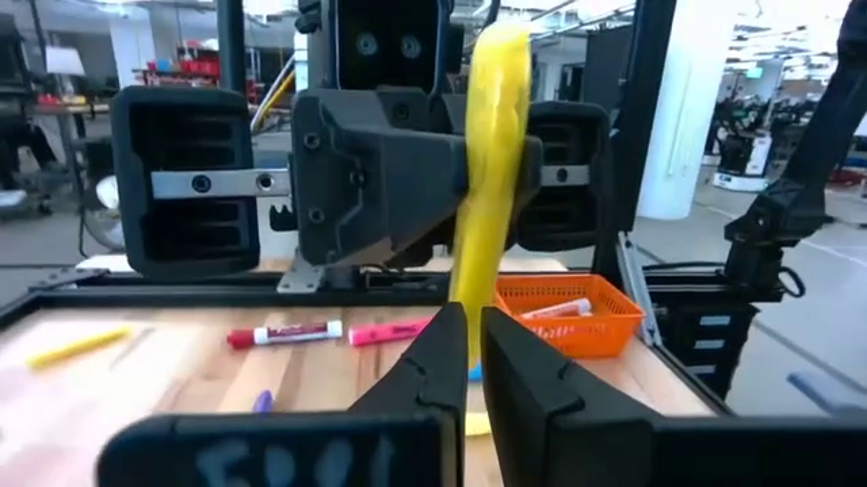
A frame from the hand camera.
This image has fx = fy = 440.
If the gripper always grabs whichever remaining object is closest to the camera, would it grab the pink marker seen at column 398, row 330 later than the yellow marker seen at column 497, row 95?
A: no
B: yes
B
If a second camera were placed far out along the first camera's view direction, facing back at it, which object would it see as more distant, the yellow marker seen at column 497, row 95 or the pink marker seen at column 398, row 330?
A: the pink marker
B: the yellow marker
B
